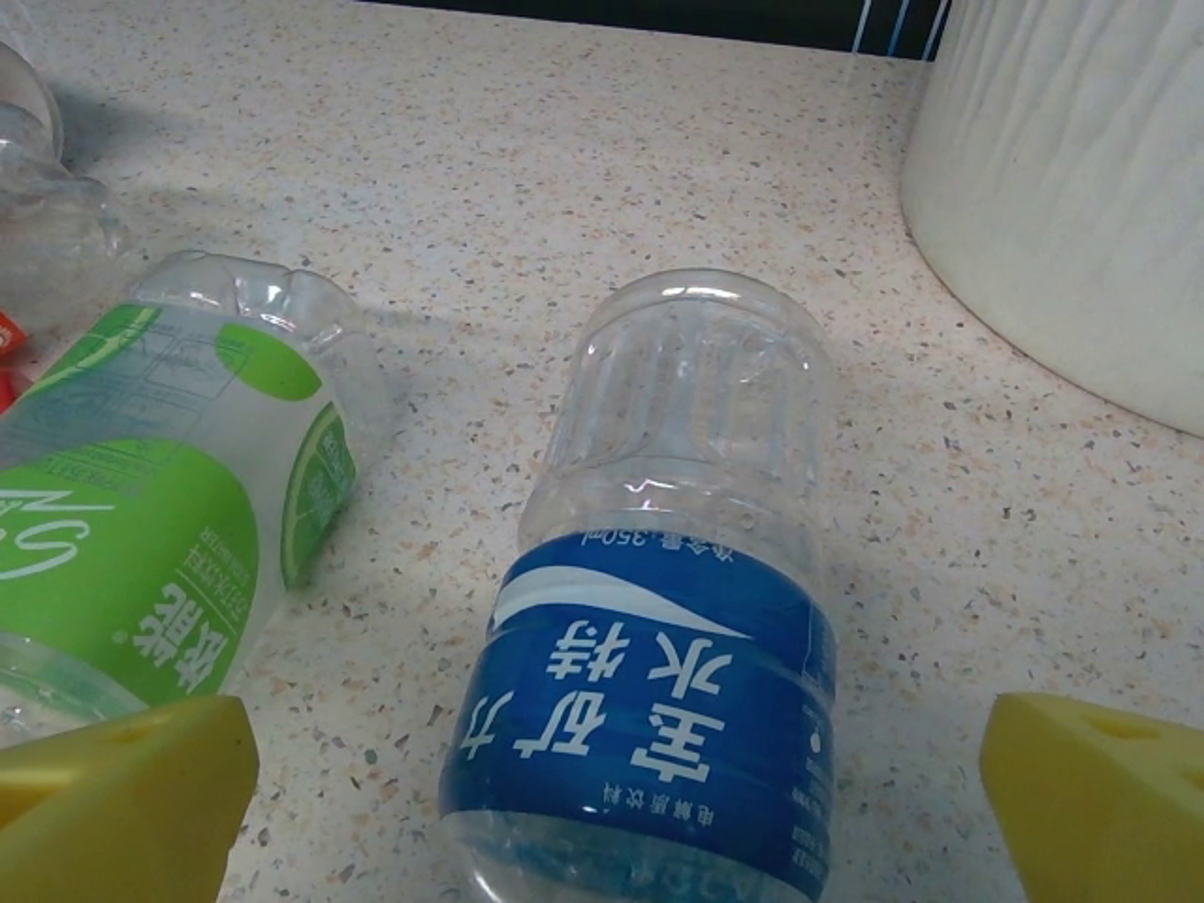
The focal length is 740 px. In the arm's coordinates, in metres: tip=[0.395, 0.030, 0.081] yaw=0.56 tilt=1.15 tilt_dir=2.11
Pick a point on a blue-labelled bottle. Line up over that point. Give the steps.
Blue-labelled bottle: at (661, 640)
Spot straight below the gripper: (610, 768)
Error right in the image ≈ 0.009 m
Error up in the image ≈ 0.019 m
Image right, in the arm's axes = (cos(yaw), sin(yaw)) = (cos(0.56), sin(0.56)) = (0.847, 0.531)
Image up, in the arm's axes = (-sin(yaw), cos(yaw)) = (-0.531, 0.847)
Move = error right × image right + error up × image up = 0.009 × (0.847, 0.531) + 0.019 × (-0.531, 0.847) = (-0.002, 0.021) m
Goal = tip + move = (0.395, 0.030) + (-0.002, 0.021) = (0.393, 0.051) m
Distance to move = √((-0.002)² + 0.021²) = 0.021 m
Lined up already (within 0.02 m)? 0.021 ≥ 0.02, so no
